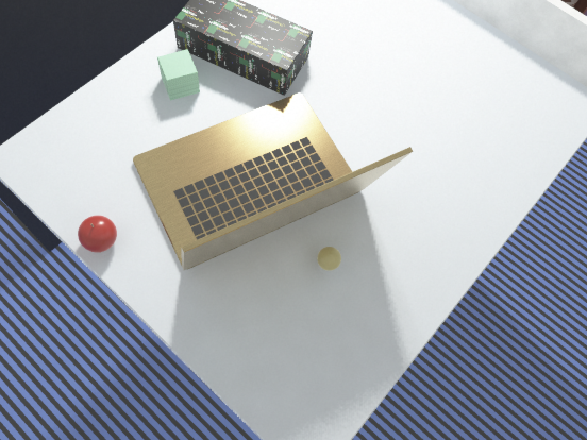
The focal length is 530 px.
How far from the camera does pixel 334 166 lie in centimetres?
96.1

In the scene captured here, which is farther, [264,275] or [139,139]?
[139,139]

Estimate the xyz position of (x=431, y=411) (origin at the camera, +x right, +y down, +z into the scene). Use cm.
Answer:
(43.5, 60.8, 170.2)

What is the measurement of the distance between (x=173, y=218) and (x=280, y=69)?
334 mm

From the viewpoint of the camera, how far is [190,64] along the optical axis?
3.184 feet

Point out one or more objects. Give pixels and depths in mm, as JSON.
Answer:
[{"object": "laptop", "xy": [249, 178], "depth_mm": 935}, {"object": "box", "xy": [242, 38], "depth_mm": 986}, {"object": "ball", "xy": [329, 258], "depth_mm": 858}, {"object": "block", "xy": [179, 74], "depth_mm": 958}]

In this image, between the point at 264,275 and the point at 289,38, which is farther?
the point at 289,38

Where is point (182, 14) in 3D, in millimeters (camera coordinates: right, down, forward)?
(-210, -388, 999)

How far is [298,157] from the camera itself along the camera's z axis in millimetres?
962

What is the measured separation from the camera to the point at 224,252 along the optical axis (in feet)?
2.90

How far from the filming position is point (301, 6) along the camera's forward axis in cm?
113.1

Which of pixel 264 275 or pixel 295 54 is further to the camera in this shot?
pixel 295 54

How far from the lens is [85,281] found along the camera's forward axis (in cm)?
177.7

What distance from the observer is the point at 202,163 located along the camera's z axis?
37.03 inches

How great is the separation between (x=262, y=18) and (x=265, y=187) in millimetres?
336

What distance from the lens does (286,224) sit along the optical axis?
0.91 metres

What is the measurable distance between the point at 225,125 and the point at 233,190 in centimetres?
13.5

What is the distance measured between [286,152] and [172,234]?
0.827 ft
